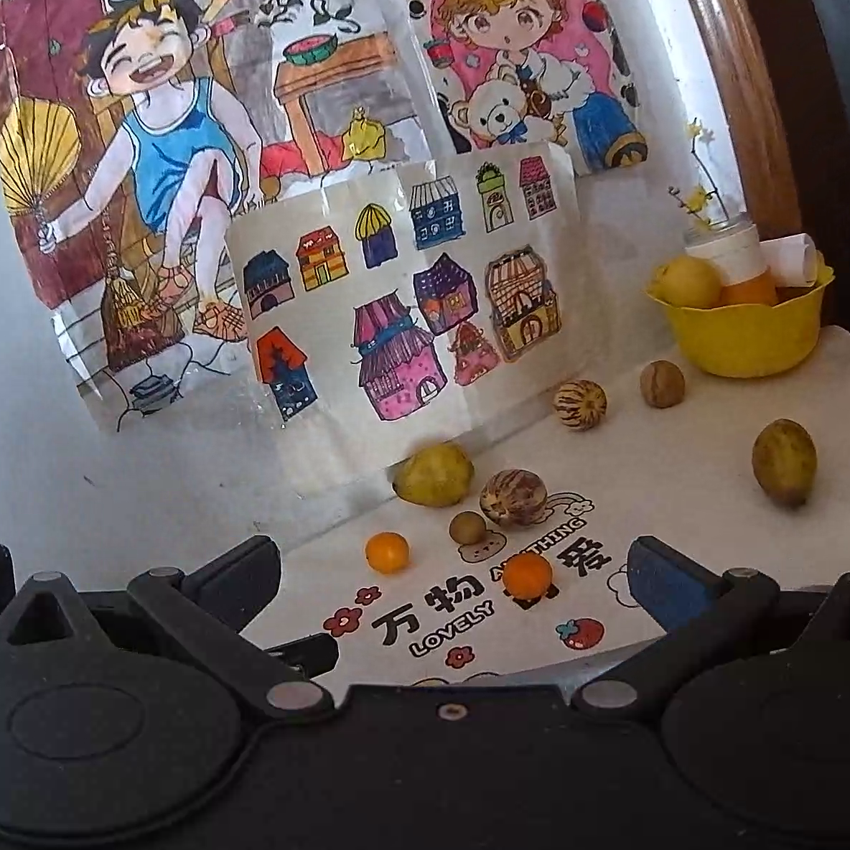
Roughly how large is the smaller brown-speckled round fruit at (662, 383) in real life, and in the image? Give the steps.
Actual span ≈ 4.8 cm
Edge pixels: (662, 360), (662, 408)
Span in the image = 408 - 360 = 48 px
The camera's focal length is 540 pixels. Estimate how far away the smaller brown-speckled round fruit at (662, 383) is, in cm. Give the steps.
Depth = focal length · actual span / span in the image = 540 · 4.8 / 48 = 54.0 cm
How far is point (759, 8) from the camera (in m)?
0.408
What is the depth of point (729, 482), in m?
0.387
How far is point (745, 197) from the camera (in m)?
0.545
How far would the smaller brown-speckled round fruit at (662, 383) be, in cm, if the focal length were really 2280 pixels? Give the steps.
Depth = focal length · actual span / span in the image = 2280 · 4.8 / 48 = 228.0 cm
